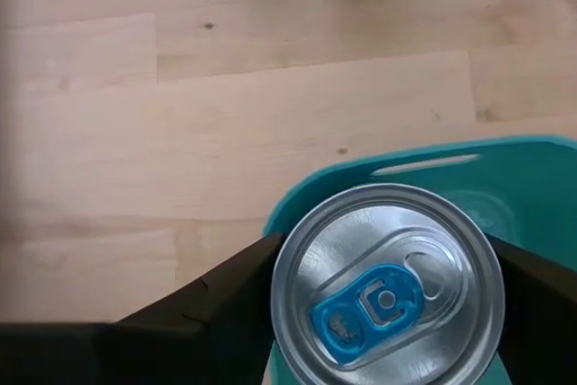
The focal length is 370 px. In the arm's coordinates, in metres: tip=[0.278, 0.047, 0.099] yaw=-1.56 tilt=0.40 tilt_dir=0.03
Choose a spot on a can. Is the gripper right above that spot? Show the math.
Can: at (388, 298)
Spot straight below the gripper: (374, 248)
Error right in the image ~ 0.001 m
Error up in the image ~ -0.008 m
Image right, in the arm's axes = (cos(yaw), sin(yaw)) = (cos(-1.56), sin(-1.56)) = (0.011, -1.000)
Image up, in the arm's axes = (-sin(yaw), cos(yaw)) = (1.000, 0.011)
Move = error right * image right + error up * image up = 0.001 * (0.011, -1.000) + (-0.008) * (1.000, 0.011) = (-0.008, -0.001) m
Goal = tip + move = (0.278, 0.047) + (-0.008, -0.001) = (0.270, 0.046) m
Length of the move = sqrt((-0.008)**2 + (-0.001)**2) = 0.008 m
Lined up (within 0.02 m)? 0.008 < 0.02, so yes
